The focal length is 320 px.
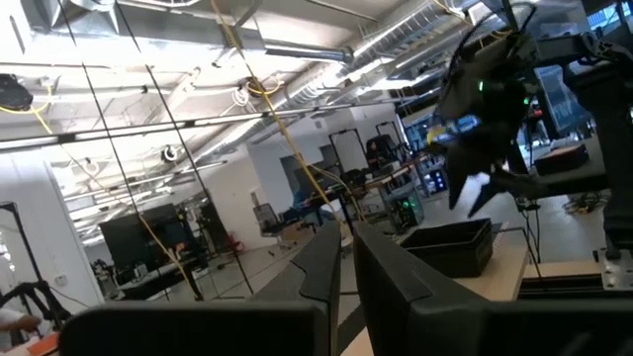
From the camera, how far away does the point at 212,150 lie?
17.501 ft

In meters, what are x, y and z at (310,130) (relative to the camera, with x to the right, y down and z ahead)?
(-0.155, -0.882, 5.546)

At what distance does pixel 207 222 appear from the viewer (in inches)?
200.10

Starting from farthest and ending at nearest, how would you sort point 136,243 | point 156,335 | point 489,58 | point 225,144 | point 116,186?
point 225,144 > point 116,186 > point 136,243 > point 489,58 > point 156,335

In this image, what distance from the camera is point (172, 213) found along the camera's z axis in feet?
9.243

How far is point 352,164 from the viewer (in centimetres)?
532.3

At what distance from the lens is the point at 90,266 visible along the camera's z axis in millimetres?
3676

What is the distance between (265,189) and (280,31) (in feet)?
8.640

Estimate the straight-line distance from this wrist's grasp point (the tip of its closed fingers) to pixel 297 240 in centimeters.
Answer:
538.6

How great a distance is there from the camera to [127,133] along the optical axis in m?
3.809

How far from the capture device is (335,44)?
455.9 cm

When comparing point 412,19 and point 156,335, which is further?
point 412,19

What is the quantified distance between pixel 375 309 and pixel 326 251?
0.019 metres

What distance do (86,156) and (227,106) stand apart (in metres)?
2.001

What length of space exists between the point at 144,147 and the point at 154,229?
8.713 feet

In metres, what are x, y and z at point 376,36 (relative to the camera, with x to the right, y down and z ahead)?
(0.758, -1.919, 4.218)

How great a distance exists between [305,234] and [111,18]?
154.08 inches

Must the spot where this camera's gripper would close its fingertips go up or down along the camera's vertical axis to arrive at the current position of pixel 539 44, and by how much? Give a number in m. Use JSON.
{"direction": "up", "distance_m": 0.223}

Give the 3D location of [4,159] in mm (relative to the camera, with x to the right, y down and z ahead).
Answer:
(-3400, -231, 3423)

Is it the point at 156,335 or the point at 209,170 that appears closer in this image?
the point at 156,335

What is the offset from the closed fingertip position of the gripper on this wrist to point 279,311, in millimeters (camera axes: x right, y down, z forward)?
(-14, -5, -75)

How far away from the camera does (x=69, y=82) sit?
127.21 inches

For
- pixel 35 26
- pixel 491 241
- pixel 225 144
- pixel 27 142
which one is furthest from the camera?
pixel 225 144

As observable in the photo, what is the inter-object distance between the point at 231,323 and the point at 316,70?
5075 millimetres

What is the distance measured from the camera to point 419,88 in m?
5.378

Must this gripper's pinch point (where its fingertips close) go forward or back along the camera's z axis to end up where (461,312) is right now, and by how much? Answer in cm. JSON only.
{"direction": "back", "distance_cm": 6.7}

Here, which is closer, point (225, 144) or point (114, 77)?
point (114, 77)
